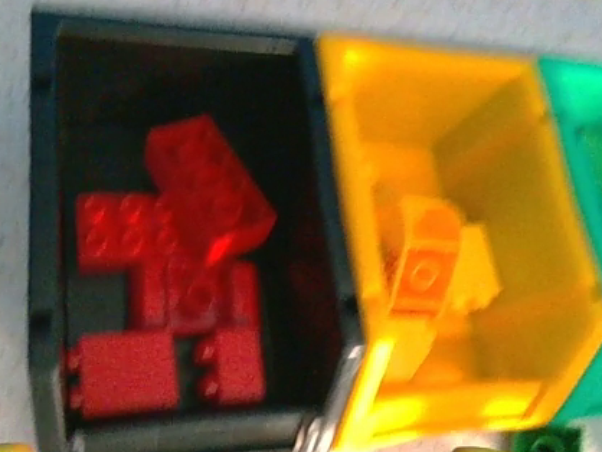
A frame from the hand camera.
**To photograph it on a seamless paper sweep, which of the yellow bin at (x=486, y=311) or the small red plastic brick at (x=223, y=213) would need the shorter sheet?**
the small red plastic brick

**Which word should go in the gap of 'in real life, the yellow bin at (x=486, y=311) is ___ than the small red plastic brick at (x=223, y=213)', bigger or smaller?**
bigger

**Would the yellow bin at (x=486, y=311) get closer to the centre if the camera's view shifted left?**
no

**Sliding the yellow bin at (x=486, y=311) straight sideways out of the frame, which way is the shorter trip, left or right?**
right

